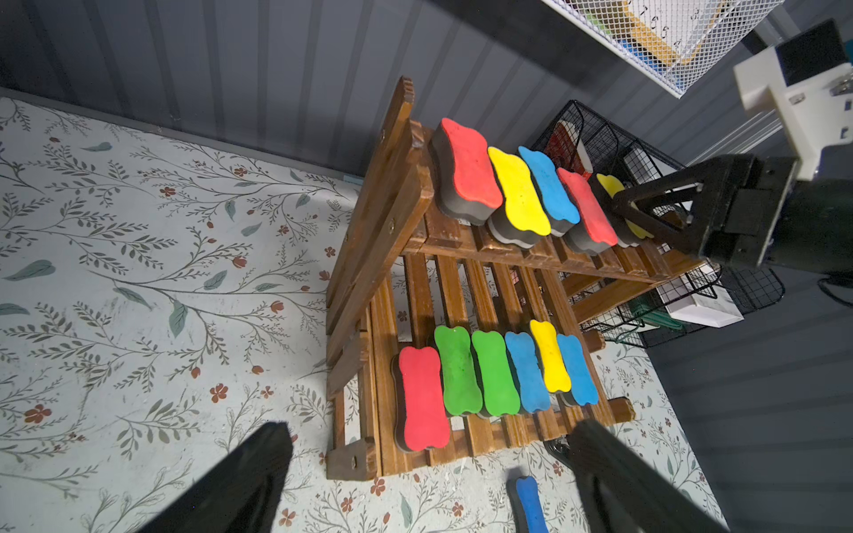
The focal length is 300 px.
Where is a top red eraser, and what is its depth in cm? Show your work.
Position in the image: (596, 224)
Opposite edges: (567, 170), (607, 244)
Apparent size = sqrt((607 - 567)^2 + (244 - 170)^2) = 84 px
Actual size: about 6.6 cm
Distance = focal length * actual size / apparent size = 300 * 6.6 / 84 = 23.6 cm
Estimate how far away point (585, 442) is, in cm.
8.8
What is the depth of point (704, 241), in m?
0.201
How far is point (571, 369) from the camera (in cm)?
31.3
